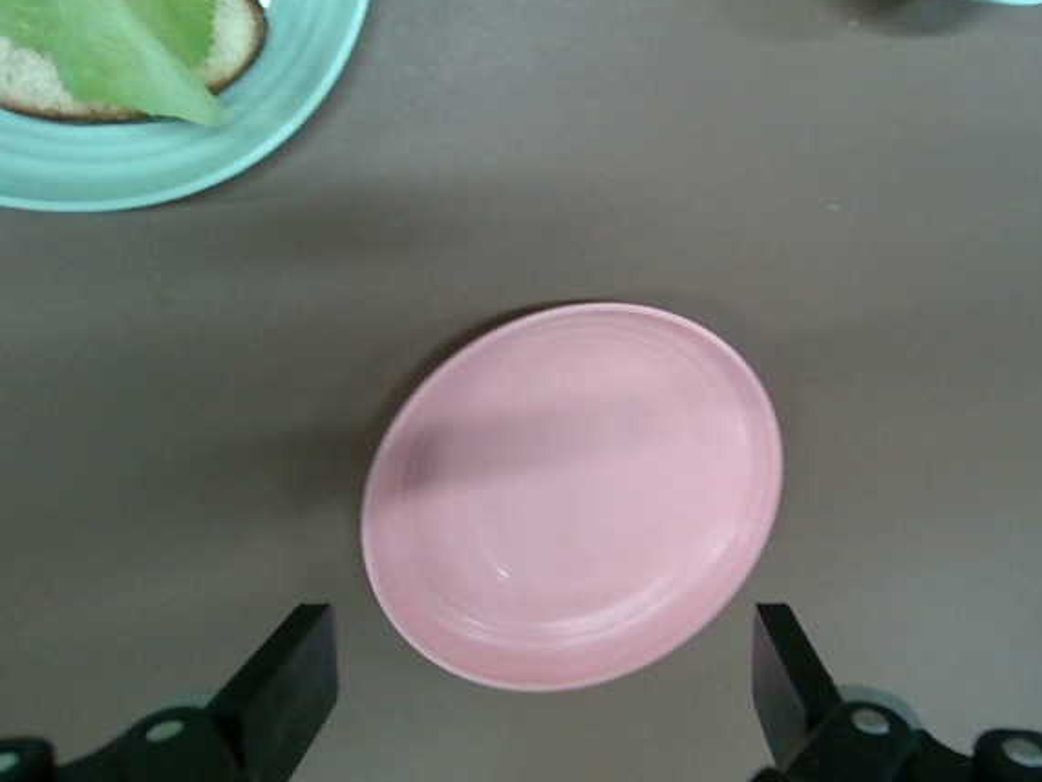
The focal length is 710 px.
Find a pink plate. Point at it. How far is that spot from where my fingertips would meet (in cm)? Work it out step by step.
Where the fingertips would meet: pixel (546, 618), depth ~ 16.4 cm
Pink plate: pixel (574, 485), depth ~ 34.1 cm
Forward = object depth - fingertip depth = 34.1 - 16.4 = 17.7 cm
Right of the fingertips ~ 0.3 cm
Down from the fingertips ~ 0.2 cm
Straight-line distance = sqrt(forward**2 + right**2 + down**2) = sqrt(17.7**2 + 0.3**2 + 0.2**2) = 17.7 cm
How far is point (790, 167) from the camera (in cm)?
33.0
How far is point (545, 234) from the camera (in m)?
0.304
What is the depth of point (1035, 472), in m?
0.447
